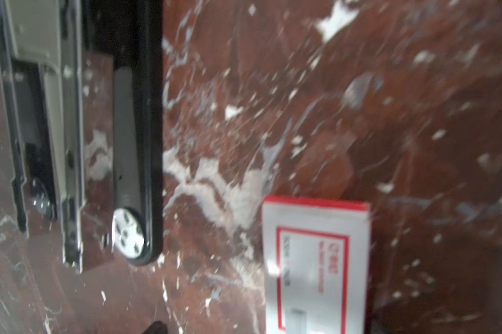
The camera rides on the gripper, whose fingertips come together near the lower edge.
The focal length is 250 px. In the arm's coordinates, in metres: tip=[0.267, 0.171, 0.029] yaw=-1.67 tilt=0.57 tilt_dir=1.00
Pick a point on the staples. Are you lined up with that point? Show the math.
Staples: pixel (317, 293)
Going straight down, the gripper lands at: (275, 313)
Offset right in the image ≈ 0.018 m
Offset up in the image ≈ 0.015 m
Image right, in the arm's axes = (cos(yaw), sin(yaw)) = (cos(-1.67), sin(-1.67)) = (-0.099, -0.995)
Image up, in the arm's axes = (-sin(yaw), cos(yaw)) = (0.995, -0.099)
Move = offset right × image right + offset up × image up = 0.018 × (-0.099, -0.995) + 0.015 × (0.995, -0.099) = (0.013, -0.019) m
Goal = tip + move = (0.267, 0.171) + (0.013, -0.019) = (0.280, 0.152) m
Length of the move = √(0.013² + (-0.019)²) = 0.023 m
Lined up (within 0.02 m)? 0.023 ≥ 0.02, so no
